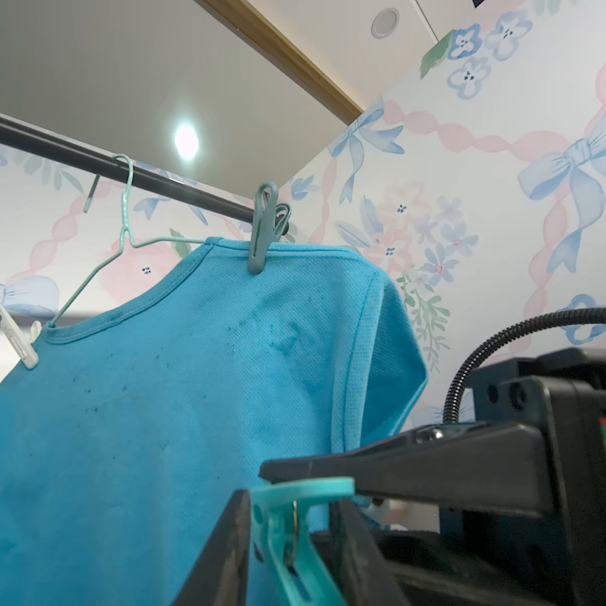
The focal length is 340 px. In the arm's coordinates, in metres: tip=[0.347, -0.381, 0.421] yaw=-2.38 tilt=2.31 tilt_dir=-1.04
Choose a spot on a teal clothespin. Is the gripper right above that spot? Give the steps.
Teal clothespin: pixel (275, 525)
Spot straight below the gripper: (297, 529)
Error right in the picture ≈ -0.006 m
Error up in the picture ≈ -0.003 m
Picture right, in the arm's axes = (cos(yaw), sin(yaw)) = (cos(-2.38), sin(-2.38)) = (-0.724, -0.690)
Picture up, in the arm's axes = (-sin(yaw), cos(yaw)) = (0.690, -0.724)
Move = error right × picture right + error up × picture up = -0.006 × (-0.724, -0.690) + (-0.003) × (0.690, -0.724) = (0.002, 0.006) m
New position = tip + move = (0.347, -0.381) + (0.002, 0.006) = (0.349, -0.375) m
Length of the move = √(0.002² + 0.006²) = 0.006 m
Lined up (within 0.02 m)? 0.006 < 0.02, so yes
